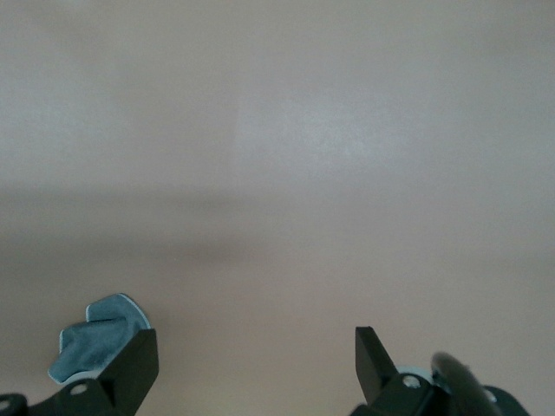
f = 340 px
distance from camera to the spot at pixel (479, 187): 607 mm
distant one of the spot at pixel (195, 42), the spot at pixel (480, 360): the spot at pixel (480, 360)
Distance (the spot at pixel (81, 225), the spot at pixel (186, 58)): 350 mm
